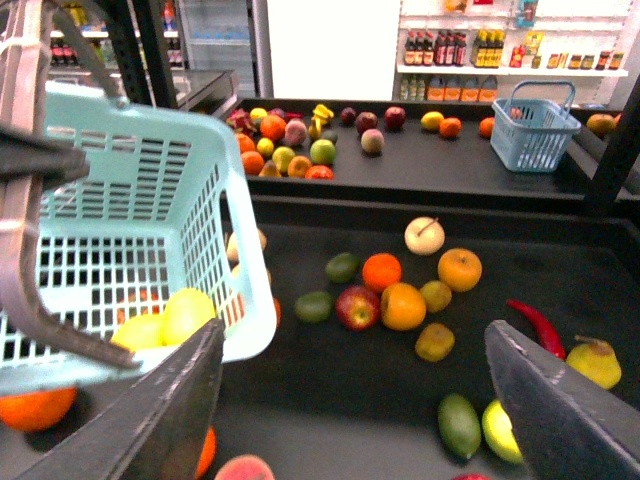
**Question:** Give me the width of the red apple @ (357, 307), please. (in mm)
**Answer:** 80

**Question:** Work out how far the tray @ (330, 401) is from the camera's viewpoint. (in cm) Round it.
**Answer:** 62

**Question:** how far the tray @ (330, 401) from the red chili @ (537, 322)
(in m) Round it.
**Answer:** 0.42

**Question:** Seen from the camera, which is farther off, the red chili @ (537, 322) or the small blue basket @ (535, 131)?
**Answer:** small blue basket

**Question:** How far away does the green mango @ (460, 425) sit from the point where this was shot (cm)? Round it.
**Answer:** 54

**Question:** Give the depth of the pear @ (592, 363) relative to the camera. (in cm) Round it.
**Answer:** 61

